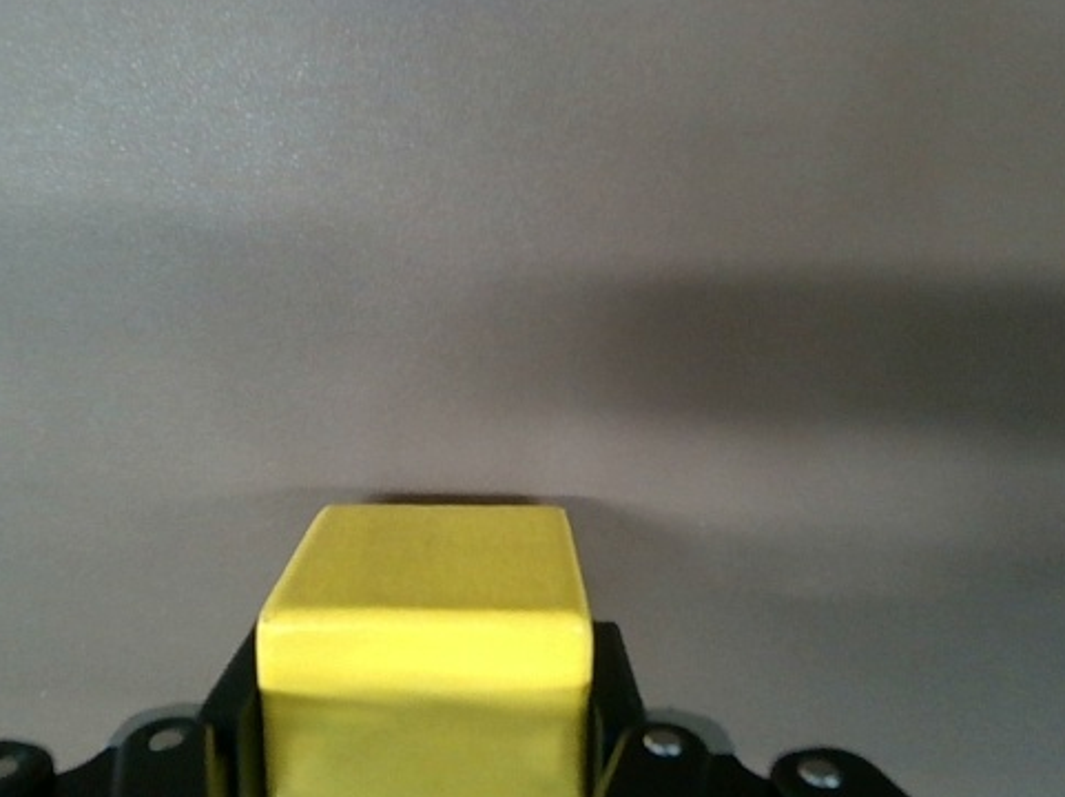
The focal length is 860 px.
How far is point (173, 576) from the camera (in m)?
0.19
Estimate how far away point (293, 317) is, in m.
0.18
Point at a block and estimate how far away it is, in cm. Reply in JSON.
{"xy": [421, 629], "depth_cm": 13.0}
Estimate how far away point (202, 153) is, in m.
0.17
